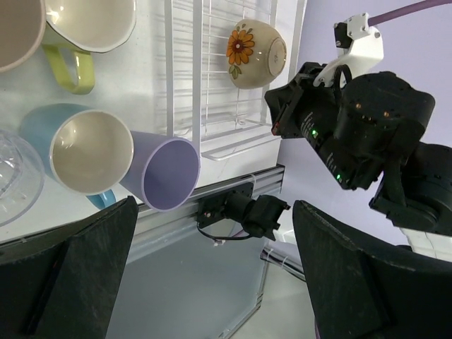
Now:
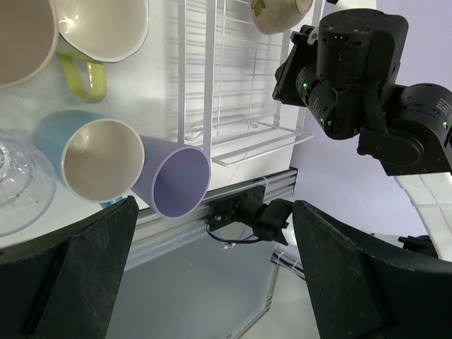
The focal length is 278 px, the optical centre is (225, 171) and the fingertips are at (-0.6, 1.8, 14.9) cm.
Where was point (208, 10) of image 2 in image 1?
[195, 8]
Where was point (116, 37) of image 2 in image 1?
[104, 28]
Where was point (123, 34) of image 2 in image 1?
[111, 26]
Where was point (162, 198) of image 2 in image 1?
[152, 191]
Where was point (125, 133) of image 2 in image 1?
[113, 124]
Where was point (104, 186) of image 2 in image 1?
[93, 179]
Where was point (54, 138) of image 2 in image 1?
[40, 132]
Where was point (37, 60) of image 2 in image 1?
[22, 49]
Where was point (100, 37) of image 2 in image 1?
[87, 29]
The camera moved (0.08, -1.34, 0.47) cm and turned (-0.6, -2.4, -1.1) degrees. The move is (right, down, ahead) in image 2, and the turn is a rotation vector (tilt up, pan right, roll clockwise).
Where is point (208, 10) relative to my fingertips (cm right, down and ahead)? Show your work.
In image 1: (195, 8)
Lens distortion: small
With the camera's turn undone = (195, 8) rotated by (0.6, 2.4, 1.1) degrees = (210, 4)
Parallax in y = 4 − 10 = -6 px, too small to triangulate
Depth ≈ 29.7 cm
Right of the camera ≈ -1.8 cm
Down from the camera ≈ -17.4 cm
From the fingertips = (right, down, depth) − fingertips = (-1.8, -17.4, 29.7) − (-0.6, 1.8, 14.9) = (-1.2, -19.2, 14.8) cm
Between the fingers? no
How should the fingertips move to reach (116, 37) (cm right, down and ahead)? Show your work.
In image 1: (104, 28)
Lens distortion: small
With the camera's turn undone = (104, 28) rotated by (0.6, 2.4, 1.1) degrees = (120, 25)
Parallax in y = 25 − 37 = -12 px
Pixels from centre = 25 − 171 = -146 px
Depth = (focal length × move down − pixels from centre × move ahead) / parallax = (278 × (-1.34) − (-146) × 0.47) / (-12) = (-372.52 − (-68.62)) / (-12) = -303.9 / (-12) = 25.3 cm
Right of the camera ≈ -10.0 cm
Down from the camera ≈ -12.4 cm
From the fingertips = (right, down, depth) − fingertips = (-10.0, -12.4, 25.3) − (-0.6, 1.8, 14.9) = (-9.4, -14.2, 10.4) cm
Between the fingers? no
